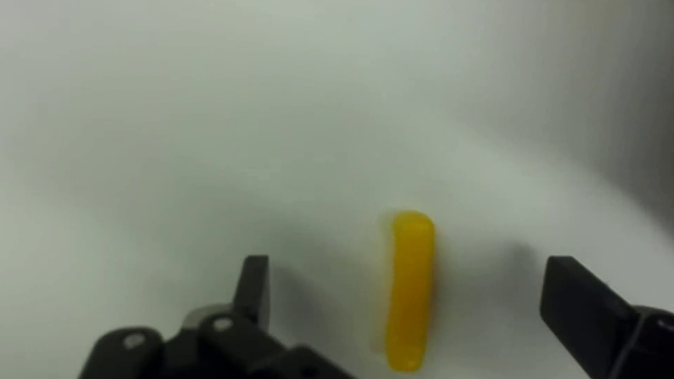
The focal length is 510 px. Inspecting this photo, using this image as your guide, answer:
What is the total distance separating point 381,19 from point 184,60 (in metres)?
0.062

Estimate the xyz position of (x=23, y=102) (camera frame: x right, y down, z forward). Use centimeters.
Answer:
(-9.9, -2.7, 15.6)

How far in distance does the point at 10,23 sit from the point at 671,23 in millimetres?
200

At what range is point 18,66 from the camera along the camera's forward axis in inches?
6.06

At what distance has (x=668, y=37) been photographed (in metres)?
0.163

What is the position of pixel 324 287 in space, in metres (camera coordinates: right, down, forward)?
(-0.004, 0.034, 0.173)

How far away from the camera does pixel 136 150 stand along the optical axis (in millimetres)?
161

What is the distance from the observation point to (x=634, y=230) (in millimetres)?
175

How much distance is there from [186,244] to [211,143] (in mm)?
35

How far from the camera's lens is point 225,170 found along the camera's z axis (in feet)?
0.538

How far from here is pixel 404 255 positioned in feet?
0.539

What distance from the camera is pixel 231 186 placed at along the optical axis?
165mm

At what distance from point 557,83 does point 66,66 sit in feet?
0.500

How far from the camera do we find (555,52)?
0.163m

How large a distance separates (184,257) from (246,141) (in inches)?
1.77

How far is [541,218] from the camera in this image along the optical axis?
0.566 feet

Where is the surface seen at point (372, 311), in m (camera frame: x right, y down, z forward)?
(0.012, 0.042, 0.175)

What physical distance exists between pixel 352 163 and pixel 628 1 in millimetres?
95
